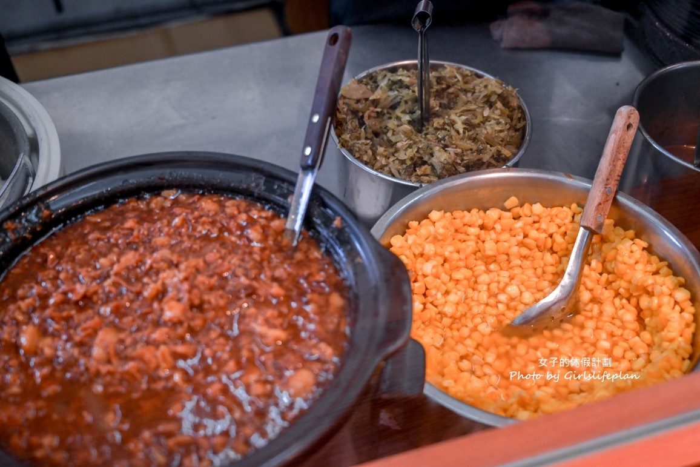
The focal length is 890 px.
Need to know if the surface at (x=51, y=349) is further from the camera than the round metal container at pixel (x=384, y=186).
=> no
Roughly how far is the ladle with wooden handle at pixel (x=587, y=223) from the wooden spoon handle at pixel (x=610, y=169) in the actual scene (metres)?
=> ~0.046 metres
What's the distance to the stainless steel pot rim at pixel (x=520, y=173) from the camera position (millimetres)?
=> ~748 millimetres
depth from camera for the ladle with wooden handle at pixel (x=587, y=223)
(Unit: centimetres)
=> ~69.8 centimetres
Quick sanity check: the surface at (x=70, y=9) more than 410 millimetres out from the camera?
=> yes
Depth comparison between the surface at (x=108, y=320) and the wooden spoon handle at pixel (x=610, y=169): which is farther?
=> the wooden spoon handle at pixel (x=610, y=169)
